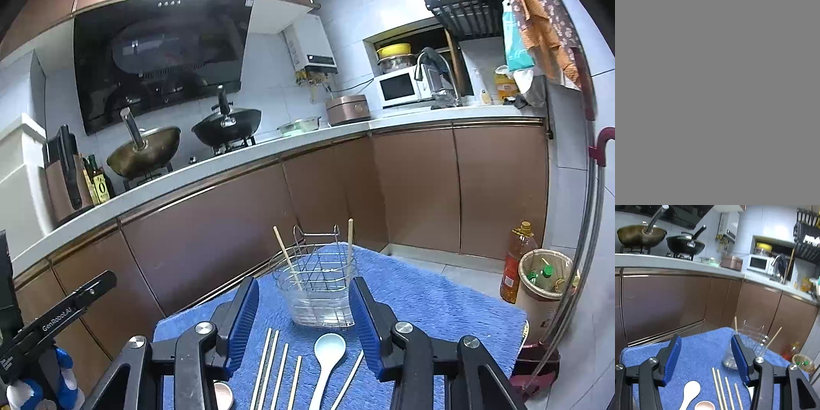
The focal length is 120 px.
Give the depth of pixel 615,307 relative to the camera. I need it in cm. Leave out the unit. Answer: 31.8
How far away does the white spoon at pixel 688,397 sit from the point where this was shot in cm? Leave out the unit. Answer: 24.8
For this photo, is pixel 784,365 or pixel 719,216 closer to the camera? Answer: pixel 784,365
